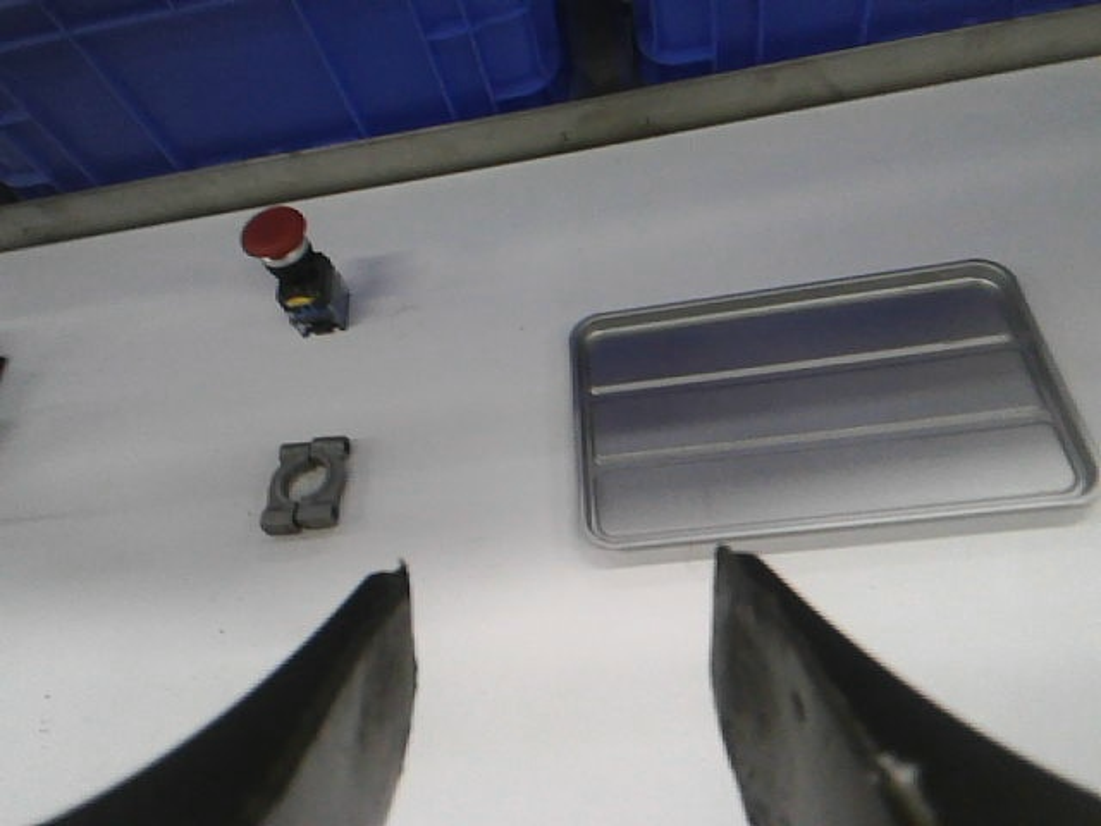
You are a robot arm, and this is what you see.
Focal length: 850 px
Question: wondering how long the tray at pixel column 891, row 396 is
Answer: roughly 23.1 centimeters

